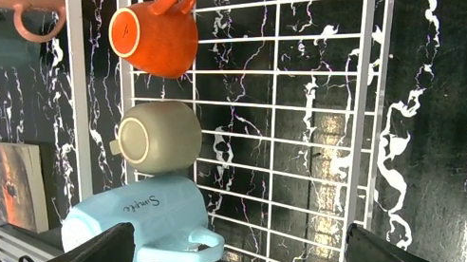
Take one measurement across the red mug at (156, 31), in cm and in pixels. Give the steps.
Actual size ≈ 7.3 cm
Opposite edges: (109, 33), (196, 30)
Apparent size = sqrt((196 - 109)^2 + (33 - 30)^2) = 87 px
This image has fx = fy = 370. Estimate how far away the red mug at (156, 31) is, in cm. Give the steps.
Distance from the camera = focal length * actual size / apparent size = 370 * 7.3 / 87 = 31.0 cm
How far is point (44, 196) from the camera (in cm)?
61.2
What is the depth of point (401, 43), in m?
0.277
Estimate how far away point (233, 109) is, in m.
0.373
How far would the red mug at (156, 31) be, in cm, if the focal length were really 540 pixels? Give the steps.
Distance from the camera = focal length * actual size / apparent size = 540 * 7.3 / 87 = 45.3 cm
